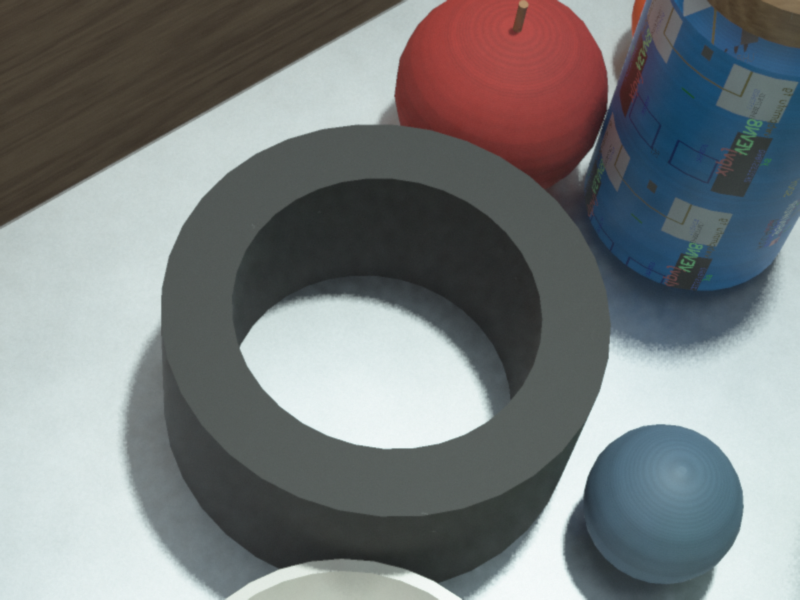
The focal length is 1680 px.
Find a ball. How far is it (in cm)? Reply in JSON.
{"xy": [663, 503], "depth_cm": 40.2}
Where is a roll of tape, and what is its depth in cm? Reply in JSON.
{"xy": [413, 235], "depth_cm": 45.0}
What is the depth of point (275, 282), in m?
0.451
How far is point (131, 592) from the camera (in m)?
0.417
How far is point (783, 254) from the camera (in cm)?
48.8
